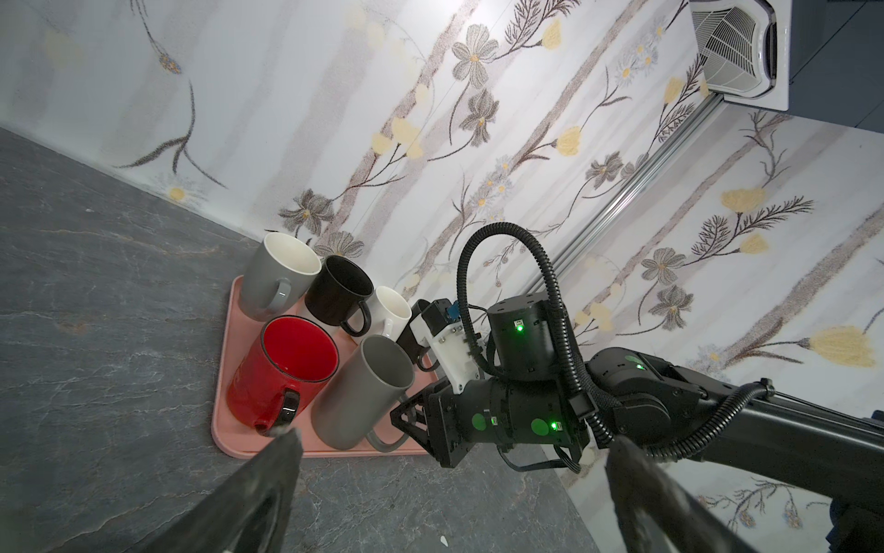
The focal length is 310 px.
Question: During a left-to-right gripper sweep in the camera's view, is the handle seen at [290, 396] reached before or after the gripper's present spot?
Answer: before

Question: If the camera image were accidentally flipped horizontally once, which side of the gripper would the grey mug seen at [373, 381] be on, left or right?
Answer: right

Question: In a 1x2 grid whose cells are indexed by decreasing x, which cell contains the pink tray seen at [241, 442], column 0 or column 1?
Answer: column 1

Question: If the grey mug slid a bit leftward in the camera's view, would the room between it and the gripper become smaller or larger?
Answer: larger

